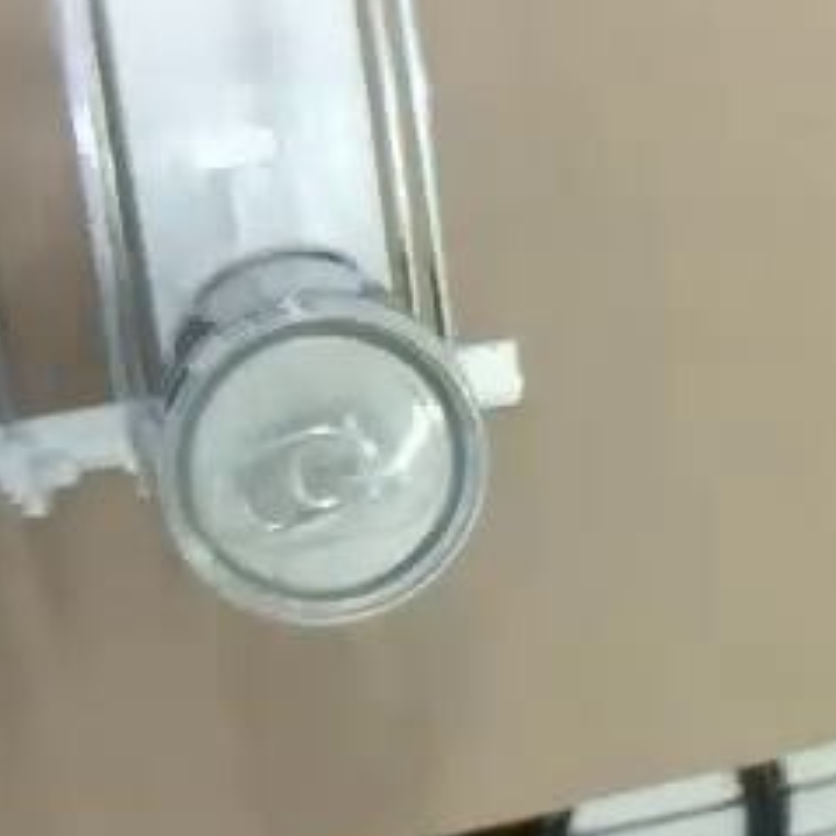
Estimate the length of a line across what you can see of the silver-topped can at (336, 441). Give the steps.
True size ≈ 5.4 cm
Opposite edges: (163, 412), (484, 466)
Size in the image = sqrt((484 - 163)^2 + (466 - 412)^2) = 326 px
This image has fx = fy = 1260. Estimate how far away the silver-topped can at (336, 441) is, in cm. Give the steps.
Depth = focal length * true size / size in the image = 1260 * 5.4 / 326 = 20.9 cm
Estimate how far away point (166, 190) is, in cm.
32.1
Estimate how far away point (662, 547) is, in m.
0.379
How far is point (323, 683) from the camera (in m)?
0.382
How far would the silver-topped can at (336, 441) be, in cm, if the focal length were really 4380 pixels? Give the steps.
Depth = focal length * true size / size in the image = 4380 * 5.4 / 326 = 72.6 cm
